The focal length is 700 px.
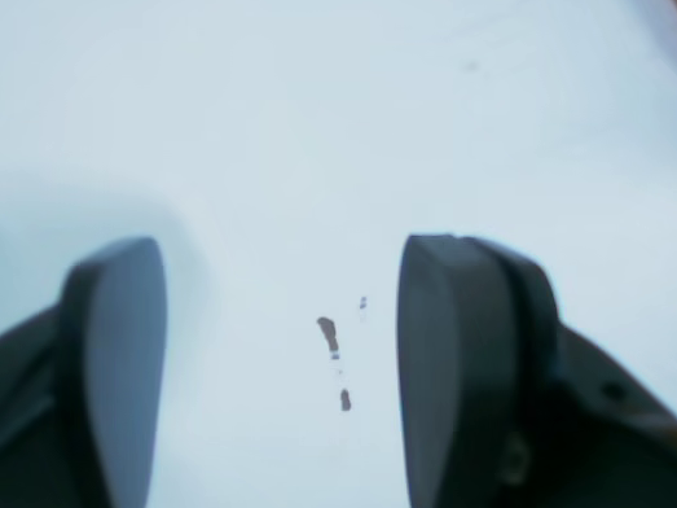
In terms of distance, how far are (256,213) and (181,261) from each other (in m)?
0.022

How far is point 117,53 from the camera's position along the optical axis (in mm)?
176

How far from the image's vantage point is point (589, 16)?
197 millimetres

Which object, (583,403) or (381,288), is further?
(381,288)

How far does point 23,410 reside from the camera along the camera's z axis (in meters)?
0.078

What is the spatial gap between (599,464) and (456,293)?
26 millimetres

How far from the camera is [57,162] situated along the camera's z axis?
17.0 cm

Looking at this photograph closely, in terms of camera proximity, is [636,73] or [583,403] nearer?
[583,403]

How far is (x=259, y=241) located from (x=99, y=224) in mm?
39

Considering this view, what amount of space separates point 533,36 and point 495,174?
0.038m

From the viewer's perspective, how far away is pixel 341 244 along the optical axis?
0.178 m

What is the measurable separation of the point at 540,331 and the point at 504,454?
16 mm

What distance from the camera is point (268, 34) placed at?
0.599 feet

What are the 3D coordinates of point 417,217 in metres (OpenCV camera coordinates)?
(0.020, -0.009, 0.182)

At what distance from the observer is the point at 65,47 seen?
0.174 metres

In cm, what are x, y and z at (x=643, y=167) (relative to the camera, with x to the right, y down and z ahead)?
(8.0, -2.2, 19.3)

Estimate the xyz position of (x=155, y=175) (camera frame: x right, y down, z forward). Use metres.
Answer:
(-0.045, -0.019, 0.173)

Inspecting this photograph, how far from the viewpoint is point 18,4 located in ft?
0.571

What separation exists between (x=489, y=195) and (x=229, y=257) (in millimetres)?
68

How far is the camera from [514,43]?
19.2 cm
